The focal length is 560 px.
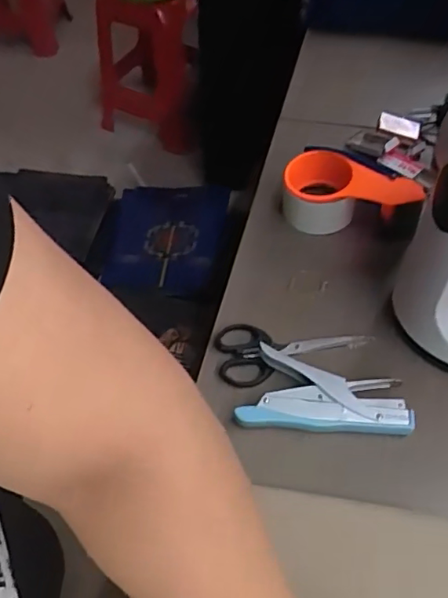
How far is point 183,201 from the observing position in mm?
1709

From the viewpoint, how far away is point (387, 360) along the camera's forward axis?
54.7cm

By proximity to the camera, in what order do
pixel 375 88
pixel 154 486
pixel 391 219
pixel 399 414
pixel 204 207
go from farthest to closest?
1. pixel 204 207
2. pixel 375 88
3. pixel 391 219
4. pixel 399 414
5. pixel 154 486

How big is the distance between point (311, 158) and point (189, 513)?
512 millimetres

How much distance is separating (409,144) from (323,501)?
499 mm

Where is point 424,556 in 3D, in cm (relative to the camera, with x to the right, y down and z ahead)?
(17.9, 23.0, 50.5)

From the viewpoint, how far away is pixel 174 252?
151.9 centimetres

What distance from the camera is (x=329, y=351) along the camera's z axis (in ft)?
1.825

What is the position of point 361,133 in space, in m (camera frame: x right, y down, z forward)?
(0.185, -0.223, 0.773)

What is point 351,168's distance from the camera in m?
0.647

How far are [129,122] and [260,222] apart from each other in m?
1.726

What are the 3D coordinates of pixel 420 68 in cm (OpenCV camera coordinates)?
(36.6, -43.0, 107.5)

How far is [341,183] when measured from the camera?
0.655 meters

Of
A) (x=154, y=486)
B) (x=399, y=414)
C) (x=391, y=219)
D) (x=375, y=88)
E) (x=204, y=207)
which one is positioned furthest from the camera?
(x=204, y=207)

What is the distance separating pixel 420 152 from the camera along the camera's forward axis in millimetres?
747

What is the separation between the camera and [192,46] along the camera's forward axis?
2.230 meters

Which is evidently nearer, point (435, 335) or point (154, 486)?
point (154, 486)

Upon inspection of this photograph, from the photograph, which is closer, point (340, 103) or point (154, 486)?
point (154, 486)

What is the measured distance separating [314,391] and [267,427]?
52 millimetres

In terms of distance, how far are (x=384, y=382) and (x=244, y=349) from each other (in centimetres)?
13.4

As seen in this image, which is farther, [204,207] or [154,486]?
[204,207]

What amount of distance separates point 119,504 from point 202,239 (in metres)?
1.454

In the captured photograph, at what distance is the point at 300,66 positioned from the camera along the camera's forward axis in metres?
1.099
